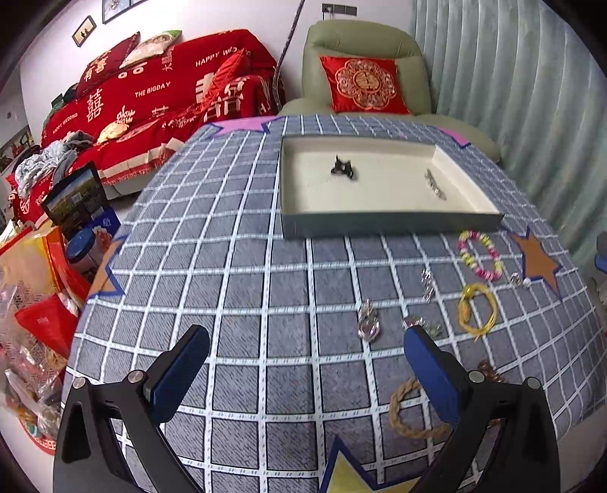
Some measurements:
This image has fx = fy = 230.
Please tell me the depth of point (141, 160) as seen from the camera.
(A) 35.2 inches
(B) 53.2 inches
A
Give me the depth of point (118, 201).
(A) 78.2 inches
(B) 45.5 inches
(C) 231.6 inches
(D) 134.6 inches
B
Say how far point (294, 457) is from point (128, 280).
(A) 15.8 inches
(B) 9.2 inches
(C) 27.1 inches
B
Is the gap between the camera and point (411, 382) smaller than 2 inches?
(A) Yes
(B) No
B
I wonder if point (201, 389) is further away from the camera than point (373, 131).
(A) Yes
(B) No
B
please estimate depth for point (294, 457)
(A) 4.5 inches
(B) 2.1 inches
A
Estimate how far point (373, 131) lies from point (201, 389) in the physical scene.
(A) 11.2 inches
(B) 21.7 inches
B
